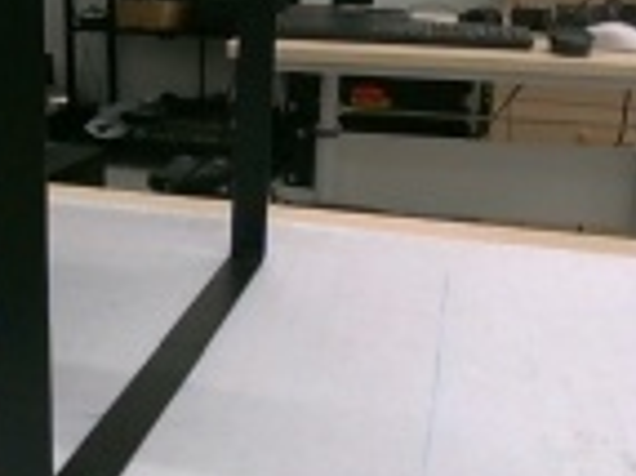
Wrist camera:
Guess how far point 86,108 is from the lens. 336 centimetres
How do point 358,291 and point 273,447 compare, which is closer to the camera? Point 273,447
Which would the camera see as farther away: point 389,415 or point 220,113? Point 220,113
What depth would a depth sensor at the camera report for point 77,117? 327 centimetres
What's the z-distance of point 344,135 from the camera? 182 centimetres
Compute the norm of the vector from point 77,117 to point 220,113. 50 centimetres
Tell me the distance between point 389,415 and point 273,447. 4 centimetres
